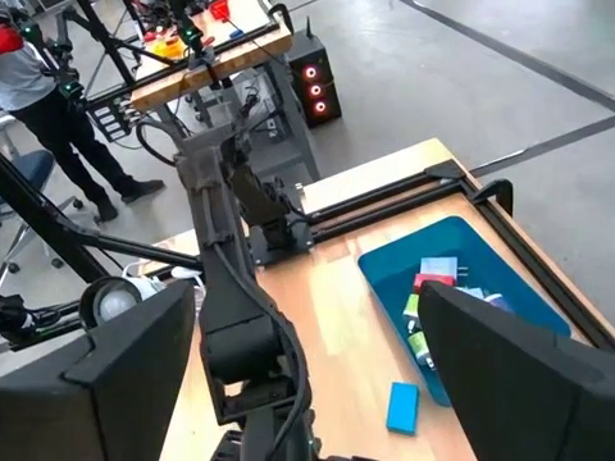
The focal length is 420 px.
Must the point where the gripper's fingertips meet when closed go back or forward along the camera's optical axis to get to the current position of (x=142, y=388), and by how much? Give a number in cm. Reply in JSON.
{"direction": "back", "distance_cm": 3.7}

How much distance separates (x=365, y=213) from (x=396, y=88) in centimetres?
227.1

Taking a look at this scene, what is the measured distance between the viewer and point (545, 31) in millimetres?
2825

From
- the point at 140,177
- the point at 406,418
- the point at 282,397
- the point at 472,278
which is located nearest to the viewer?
the point at 282,397

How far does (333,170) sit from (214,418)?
1921mm

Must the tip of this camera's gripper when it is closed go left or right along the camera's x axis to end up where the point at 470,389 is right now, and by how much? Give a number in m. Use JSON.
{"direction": "right", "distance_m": 0.031}

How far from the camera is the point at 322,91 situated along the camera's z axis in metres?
2.665

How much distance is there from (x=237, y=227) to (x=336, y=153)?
2.210 meters

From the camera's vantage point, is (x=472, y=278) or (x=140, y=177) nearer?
(x=472, y=278)

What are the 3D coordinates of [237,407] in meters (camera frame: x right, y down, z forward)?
(-0.058, 0.145, 0.338)

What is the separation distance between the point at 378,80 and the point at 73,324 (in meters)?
2.710

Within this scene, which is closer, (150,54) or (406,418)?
(406,418)

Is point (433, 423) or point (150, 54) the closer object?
point (433, 423)

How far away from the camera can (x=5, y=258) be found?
2831 millimetres

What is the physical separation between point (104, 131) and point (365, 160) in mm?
1393

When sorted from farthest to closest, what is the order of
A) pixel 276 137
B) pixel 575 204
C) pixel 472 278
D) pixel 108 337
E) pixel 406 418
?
pixel 276 137
pixel 575 204
pixel 472 278
pixel 406 418
pixel 108 337

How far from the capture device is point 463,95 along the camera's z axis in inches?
101.57

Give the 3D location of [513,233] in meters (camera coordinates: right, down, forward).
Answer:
(0.337, 0.005, 0.711)

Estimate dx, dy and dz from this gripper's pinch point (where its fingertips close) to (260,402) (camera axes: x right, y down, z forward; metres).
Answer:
(-0.040, 0.122, 0.225)

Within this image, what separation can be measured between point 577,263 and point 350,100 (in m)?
1.820

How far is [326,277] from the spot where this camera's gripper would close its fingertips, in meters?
0.668

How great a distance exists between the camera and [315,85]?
2.625 metres

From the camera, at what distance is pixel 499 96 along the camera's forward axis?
8.075ft

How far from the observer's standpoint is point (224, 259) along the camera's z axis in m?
0.371

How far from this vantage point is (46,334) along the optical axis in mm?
866

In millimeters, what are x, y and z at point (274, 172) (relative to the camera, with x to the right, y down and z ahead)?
(-178, -312, 2219)

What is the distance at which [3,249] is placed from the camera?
9.618 ft
